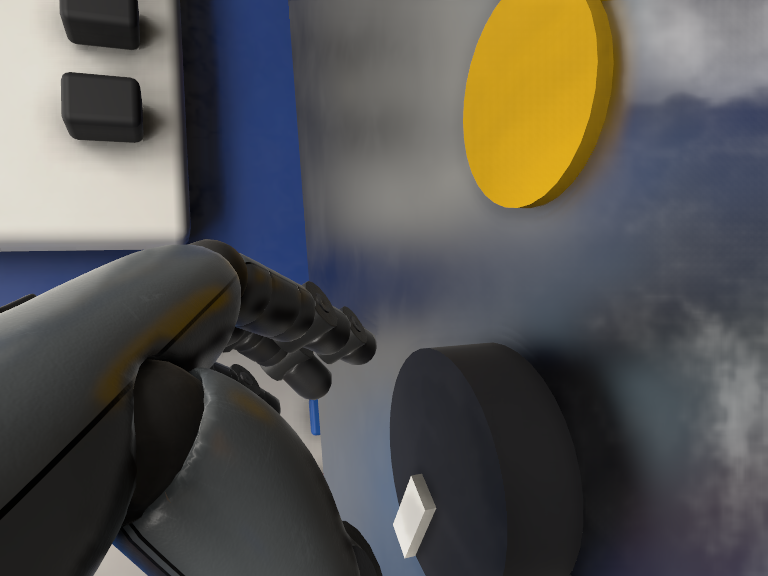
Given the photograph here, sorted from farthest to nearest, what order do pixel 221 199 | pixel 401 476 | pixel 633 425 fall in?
pixel 221 199 → pixel 401 476 → pixel 633 425

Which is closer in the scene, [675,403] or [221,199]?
[675,403]

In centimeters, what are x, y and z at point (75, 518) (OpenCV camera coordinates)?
(-3.5, 2.6, 6.1)

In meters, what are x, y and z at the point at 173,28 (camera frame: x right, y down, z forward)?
(-0.272, -0.335, 0.708)

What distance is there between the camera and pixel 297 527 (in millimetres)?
87

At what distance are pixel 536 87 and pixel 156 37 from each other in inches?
25.98

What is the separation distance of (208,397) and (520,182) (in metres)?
0.15

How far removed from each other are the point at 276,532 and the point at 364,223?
1.001 feet

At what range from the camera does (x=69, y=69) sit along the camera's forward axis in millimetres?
654

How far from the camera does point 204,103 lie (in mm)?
786

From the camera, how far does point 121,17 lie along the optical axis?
2.054 feet

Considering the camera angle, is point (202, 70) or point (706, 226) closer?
point (706, 226)

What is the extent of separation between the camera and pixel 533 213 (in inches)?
7.99

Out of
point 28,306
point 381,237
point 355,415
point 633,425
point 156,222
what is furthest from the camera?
point 156,222

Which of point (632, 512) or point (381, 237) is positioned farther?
point (381, 237)

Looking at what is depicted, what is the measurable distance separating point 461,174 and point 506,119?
48mm

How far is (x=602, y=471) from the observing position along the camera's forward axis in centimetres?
17.5

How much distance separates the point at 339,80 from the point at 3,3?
0.50 metres

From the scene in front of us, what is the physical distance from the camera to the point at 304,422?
1331 millimetres

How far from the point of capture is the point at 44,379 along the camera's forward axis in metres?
0.07

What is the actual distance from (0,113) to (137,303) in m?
0.69

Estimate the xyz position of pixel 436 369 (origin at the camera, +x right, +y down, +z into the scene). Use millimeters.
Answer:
(21, 32, 216)

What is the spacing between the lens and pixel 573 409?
0.19m
